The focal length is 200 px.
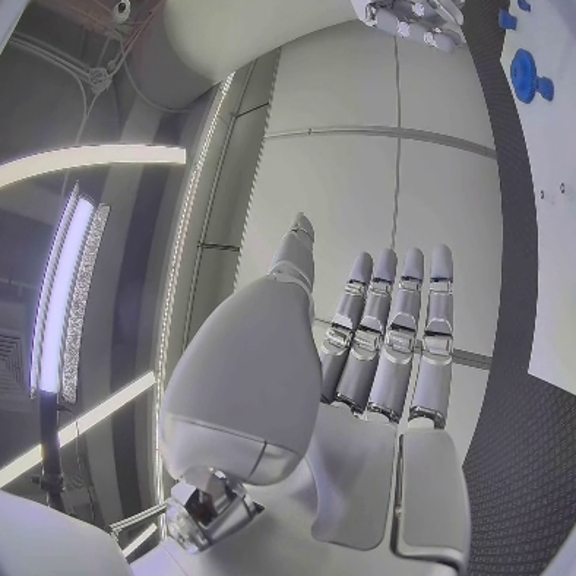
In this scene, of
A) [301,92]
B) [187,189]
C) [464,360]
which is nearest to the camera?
[464,360]

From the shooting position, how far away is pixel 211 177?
1.622 meters

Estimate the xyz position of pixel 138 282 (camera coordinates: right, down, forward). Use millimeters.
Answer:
(-1340, -36, 1497)

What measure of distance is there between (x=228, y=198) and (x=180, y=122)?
87.7 cm

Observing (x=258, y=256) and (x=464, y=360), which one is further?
(x=258, y=256)

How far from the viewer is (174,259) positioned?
139.3 centimetres

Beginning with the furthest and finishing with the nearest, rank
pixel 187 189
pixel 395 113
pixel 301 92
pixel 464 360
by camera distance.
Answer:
pixel 187 189 > pixel 301 92 > pixel 395 113 > pixel 464 360

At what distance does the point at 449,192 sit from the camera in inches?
25.41

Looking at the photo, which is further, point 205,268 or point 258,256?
point 205,268

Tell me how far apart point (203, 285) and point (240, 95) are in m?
1.565

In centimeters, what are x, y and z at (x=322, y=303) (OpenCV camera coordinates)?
(15.7, 5.7, 90.5)

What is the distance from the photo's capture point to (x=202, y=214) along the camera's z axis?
162.8 cm

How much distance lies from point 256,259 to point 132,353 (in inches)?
56.87

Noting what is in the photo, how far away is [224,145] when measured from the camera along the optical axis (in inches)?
64.85

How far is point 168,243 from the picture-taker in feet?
4.607

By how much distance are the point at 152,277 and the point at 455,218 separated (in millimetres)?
2033

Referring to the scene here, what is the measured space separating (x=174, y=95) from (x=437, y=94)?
1996 mm

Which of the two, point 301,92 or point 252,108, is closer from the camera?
point 301,92

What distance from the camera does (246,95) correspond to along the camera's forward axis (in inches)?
63.83

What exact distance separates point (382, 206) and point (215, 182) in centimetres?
147.4

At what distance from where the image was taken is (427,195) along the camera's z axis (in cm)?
69.5

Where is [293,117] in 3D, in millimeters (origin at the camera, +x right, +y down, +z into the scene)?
(26, -803, 1014)

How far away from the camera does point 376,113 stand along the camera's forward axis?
790 millimetres
